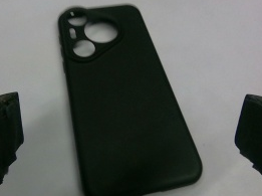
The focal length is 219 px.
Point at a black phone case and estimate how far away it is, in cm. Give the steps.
Location: (124, 104)
Edges: (71, 110), (171, 86)
Size in the image = sqrt((171 - 71)**2 + (110 - 86)**2) = 103 px
True size ~ 7.6 cm
Distance from the camera = focal length * true size / size in the image = 219 * 7.6 / 103 = 16.2 cm
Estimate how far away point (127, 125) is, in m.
0.149
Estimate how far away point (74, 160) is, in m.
0.145
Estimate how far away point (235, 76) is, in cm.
18.5
